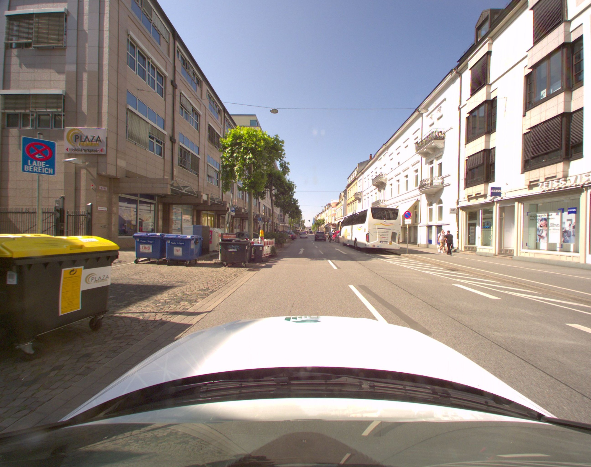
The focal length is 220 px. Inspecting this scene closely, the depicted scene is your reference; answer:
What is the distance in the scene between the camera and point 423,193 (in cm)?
2319

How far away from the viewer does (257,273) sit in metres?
8.24

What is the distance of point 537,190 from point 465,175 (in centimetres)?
601

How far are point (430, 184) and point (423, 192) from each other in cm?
100

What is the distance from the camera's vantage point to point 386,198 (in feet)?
110

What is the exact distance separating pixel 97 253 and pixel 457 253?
19.5 m

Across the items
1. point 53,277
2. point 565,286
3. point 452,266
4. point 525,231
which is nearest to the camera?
point 53,277

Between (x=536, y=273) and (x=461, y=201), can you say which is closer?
(x=536, y=273)

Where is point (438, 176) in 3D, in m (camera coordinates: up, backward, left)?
(5.13, -20.76, -13.04)

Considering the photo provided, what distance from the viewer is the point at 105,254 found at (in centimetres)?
339

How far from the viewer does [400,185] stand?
28968mm

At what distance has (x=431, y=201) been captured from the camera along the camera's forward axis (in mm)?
22018

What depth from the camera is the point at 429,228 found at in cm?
2229

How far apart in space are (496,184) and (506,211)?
1813 mm

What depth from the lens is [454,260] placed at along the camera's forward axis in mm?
12597

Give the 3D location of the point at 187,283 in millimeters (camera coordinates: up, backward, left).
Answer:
(-1503, -6591, 3348)

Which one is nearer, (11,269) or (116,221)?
(11,269)

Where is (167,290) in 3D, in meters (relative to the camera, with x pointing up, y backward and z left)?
(-1.48, -5.72, 3.42)

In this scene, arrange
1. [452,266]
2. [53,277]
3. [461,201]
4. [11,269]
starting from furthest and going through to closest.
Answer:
[461,201], [452,266], [53,277], [11,269]

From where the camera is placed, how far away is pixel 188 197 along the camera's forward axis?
55.3 ft

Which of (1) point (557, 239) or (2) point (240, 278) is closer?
(2) point (240, 278)

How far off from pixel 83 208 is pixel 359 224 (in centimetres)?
1797

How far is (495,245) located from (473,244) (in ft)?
9.56
